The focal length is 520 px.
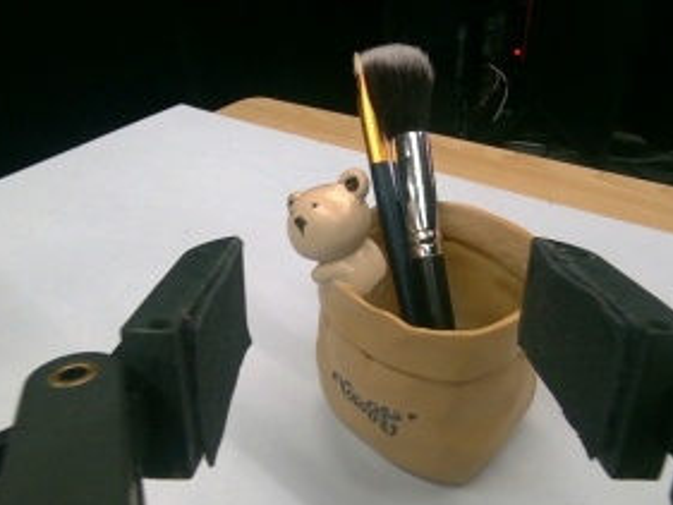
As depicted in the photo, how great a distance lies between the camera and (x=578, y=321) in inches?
3.25

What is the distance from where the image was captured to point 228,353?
90 millimetres

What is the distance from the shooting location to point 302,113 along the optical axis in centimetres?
56.4

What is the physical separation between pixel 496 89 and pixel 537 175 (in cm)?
151.9

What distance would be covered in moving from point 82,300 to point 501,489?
0.799 ft

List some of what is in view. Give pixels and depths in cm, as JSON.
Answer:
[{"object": "tan bag-shaped brush holder", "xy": [422, 379], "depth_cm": 15.3}, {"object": "little bear figurine", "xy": [331, 228], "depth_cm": 15.7}]

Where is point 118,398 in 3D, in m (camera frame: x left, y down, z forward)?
(0.027, 0.018, 0.063)

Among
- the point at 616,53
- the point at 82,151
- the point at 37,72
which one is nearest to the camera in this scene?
the point at 82,151

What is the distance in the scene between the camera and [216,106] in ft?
4.725

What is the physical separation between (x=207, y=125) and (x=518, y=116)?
159.3 centimetres

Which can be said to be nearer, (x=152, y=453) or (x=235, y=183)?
(x=152, y=453)

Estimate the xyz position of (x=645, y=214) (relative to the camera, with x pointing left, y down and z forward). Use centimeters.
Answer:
(-21.0, -2.6, 35.0)

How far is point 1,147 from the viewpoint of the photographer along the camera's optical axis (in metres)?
1.048

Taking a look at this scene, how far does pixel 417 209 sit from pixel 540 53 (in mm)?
1790

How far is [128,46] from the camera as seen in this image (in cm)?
120.5

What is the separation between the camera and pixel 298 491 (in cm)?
19.1

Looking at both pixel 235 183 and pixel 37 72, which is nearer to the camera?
pixel 235 183

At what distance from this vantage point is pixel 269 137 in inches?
18.48
